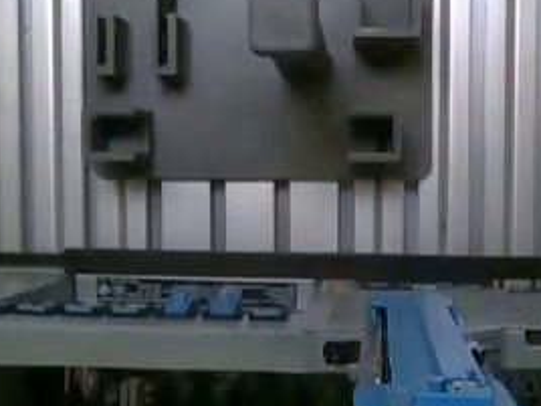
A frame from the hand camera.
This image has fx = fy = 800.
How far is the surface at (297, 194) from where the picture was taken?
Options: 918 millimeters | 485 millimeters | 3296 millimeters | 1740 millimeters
485 millimeters
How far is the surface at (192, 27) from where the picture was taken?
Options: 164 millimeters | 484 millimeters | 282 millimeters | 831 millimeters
484 millimeters
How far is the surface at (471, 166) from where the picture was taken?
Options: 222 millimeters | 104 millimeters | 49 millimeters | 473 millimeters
473 millimeters
